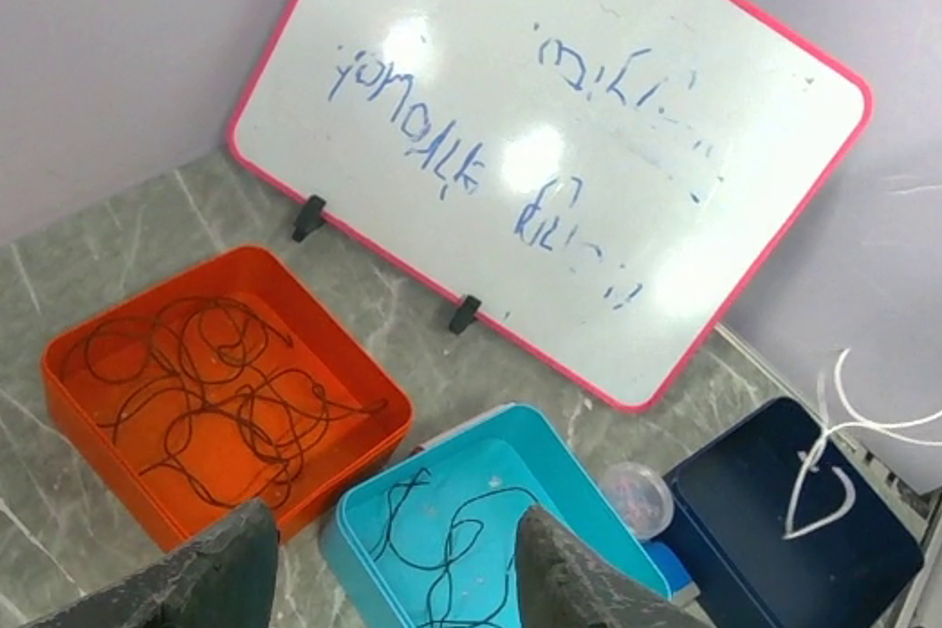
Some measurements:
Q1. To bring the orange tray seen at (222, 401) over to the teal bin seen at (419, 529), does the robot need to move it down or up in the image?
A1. Down

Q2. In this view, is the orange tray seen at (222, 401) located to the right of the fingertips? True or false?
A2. False

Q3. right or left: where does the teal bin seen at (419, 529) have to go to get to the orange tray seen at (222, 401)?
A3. Left

